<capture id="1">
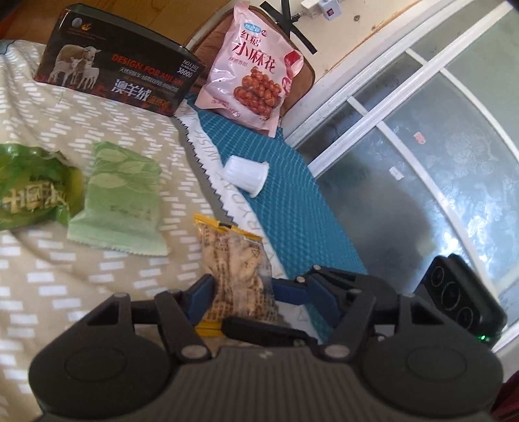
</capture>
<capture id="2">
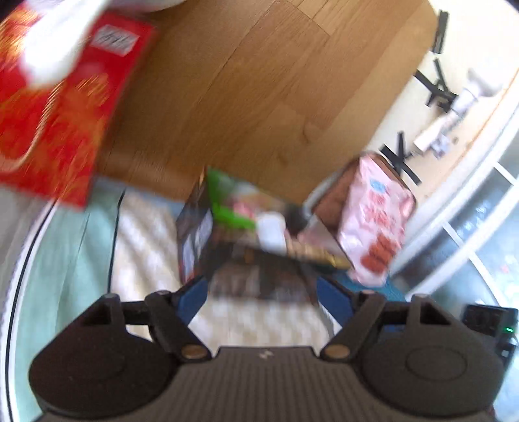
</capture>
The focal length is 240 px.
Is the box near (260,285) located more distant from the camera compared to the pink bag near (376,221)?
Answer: Nope.
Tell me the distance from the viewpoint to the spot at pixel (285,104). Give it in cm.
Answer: 30.2
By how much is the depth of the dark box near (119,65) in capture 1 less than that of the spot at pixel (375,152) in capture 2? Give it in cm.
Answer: 24.8
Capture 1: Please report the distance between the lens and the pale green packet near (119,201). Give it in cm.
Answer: 12.7
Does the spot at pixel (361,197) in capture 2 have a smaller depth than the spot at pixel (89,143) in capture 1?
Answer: Nope.
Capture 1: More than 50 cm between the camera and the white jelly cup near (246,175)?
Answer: Nope.
